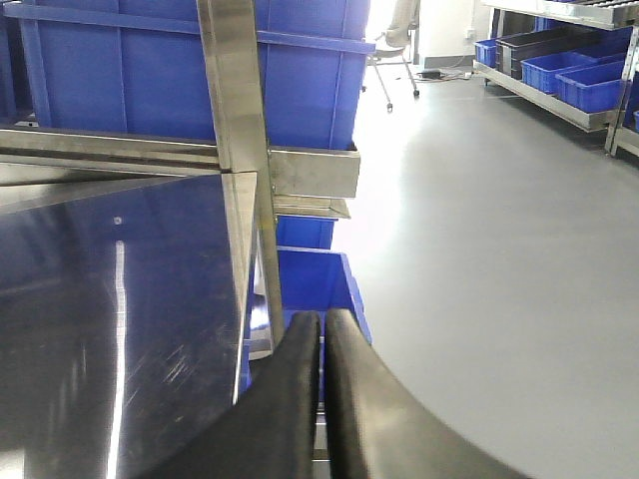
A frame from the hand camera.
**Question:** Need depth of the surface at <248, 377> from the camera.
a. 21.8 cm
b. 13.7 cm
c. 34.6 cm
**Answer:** c

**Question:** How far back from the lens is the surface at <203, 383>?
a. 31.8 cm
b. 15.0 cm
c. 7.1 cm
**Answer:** a

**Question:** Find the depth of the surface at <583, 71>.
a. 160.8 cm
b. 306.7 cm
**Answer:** b

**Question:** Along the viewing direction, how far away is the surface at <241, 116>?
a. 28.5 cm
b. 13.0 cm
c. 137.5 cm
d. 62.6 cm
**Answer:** d

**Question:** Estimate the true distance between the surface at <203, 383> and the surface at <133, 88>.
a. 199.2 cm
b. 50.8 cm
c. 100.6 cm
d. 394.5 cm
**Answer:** b

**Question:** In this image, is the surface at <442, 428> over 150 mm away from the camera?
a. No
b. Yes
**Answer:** a

